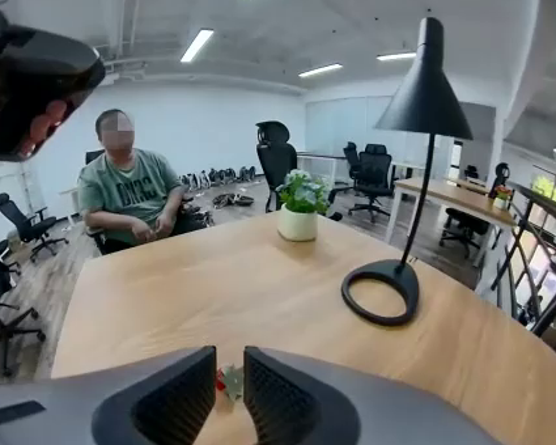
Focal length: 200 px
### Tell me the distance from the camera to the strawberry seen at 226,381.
16.9 cm

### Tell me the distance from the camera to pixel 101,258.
40.6 cm

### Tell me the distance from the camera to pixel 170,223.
98.2 cm

